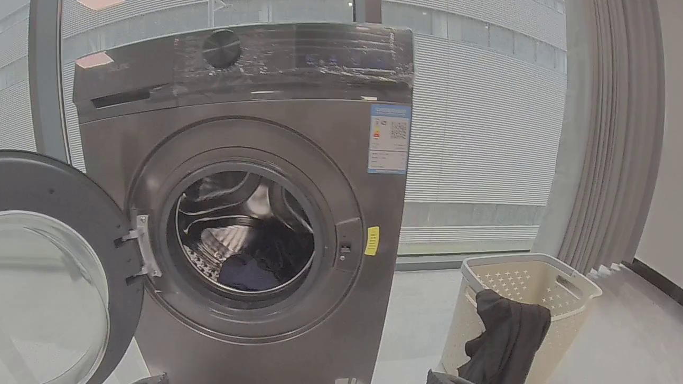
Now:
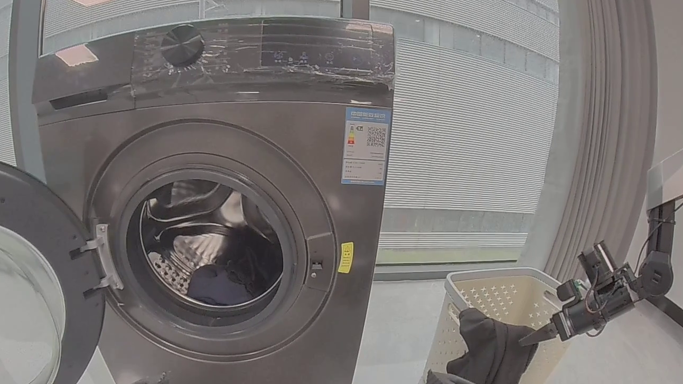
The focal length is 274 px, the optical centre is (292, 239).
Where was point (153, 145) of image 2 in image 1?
[194, 140]
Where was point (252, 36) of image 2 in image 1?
[285, 40]
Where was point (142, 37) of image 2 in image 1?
[182, 40]
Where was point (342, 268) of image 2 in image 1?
[368, 250]
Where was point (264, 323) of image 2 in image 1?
[296, 305]
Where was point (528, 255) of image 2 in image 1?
[541, 244]
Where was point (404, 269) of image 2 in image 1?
[420, 259]
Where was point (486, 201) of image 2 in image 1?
[498, 192]
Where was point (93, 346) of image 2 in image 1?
[132, 330]
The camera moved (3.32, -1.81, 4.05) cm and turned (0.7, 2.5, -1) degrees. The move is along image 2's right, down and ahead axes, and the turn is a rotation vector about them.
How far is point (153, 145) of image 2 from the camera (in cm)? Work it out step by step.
Match in image 1: (194, 140)
Lens distortion: too large to triangulate
Depth ~ 37.5 cm
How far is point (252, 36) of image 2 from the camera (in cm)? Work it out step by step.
Match in image 1: (285, 40)
Lens distortion: too large to triangulate
Depth ~ 31.5 cm
